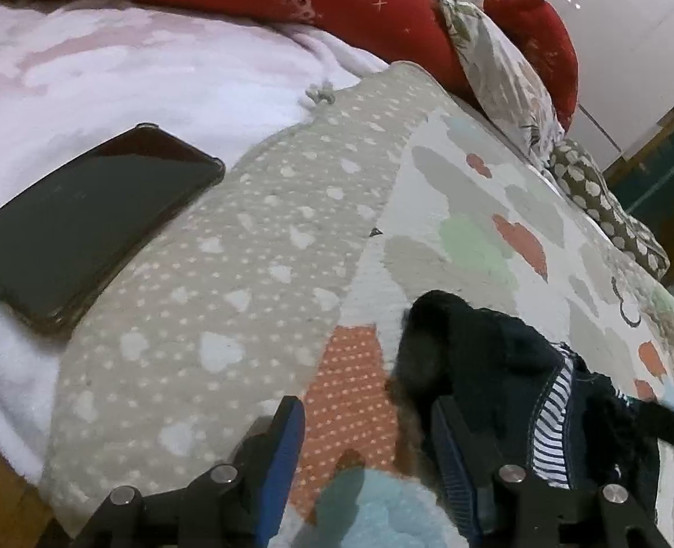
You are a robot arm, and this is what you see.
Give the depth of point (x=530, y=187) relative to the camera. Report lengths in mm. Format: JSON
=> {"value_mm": 484}
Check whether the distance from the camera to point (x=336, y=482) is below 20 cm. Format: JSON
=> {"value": true}
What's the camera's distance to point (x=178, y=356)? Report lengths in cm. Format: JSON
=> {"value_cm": 12.8}
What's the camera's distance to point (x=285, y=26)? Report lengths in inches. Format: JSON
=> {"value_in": 18.3}
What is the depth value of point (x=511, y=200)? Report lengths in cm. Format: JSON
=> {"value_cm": 42.8}
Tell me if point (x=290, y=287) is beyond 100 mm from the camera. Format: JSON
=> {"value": true}
